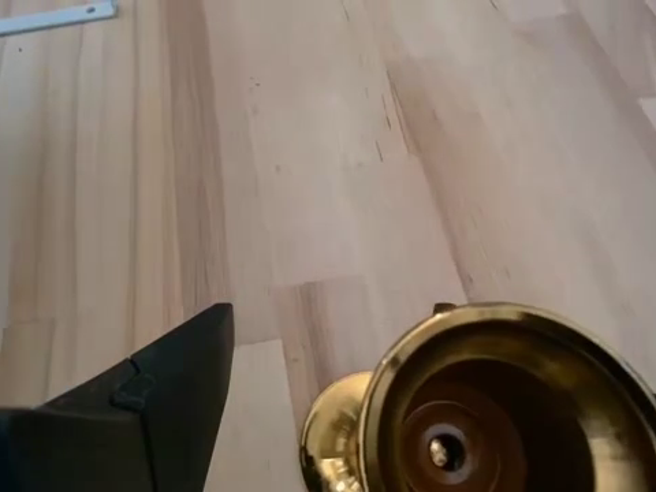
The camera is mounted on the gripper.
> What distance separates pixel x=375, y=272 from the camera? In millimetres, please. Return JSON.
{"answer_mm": 227}
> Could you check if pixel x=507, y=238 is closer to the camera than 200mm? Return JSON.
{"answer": false}
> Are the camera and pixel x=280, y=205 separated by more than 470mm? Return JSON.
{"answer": false}
